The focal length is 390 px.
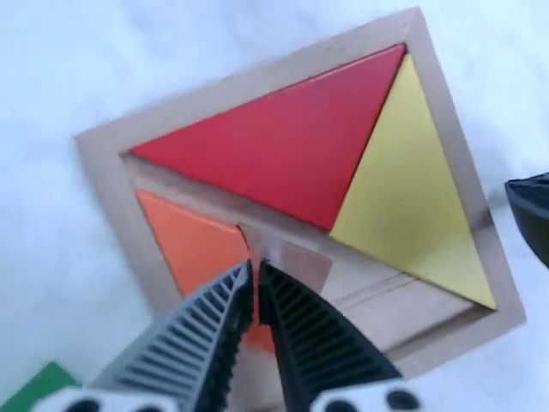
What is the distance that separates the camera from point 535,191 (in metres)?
0.127

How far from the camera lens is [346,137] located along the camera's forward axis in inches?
5.10

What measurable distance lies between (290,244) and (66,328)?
7.9 cm

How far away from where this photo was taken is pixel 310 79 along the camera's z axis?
12.8cm

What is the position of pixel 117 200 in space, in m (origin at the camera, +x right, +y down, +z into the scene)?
(-0.050, -0.002, 0.124)

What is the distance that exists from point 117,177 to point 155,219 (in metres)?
0.018

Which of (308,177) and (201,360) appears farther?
(308,177)

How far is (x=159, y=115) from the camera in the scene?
123 millimetres

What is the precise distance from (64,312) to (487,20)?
0.593 ft

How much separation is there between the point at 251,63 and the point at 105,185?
0.207ft

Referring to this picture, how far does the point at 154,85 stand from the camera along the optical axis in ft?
0.419

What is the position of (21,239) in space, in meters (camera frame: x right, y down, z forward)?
(-0.081, 0.010, 0.124)

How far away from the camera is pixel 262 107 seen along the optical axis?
0.126m

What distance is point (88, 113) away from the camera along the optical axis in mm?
125

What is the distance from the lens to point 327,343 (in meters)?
0.092

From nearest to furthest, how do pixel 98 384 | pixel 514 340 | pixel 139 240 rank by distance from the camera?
pixel 98 384 < pixel 139 240 < pixel 514 340

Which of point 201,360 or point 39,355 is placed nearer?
point 201,360

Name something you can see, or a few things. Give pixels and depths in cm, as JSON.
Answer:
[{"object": "red triangle", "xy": [274, 146], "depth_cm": 12.7}, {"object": "yellow triangle", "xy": [411, 188], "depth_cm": 13.4}]
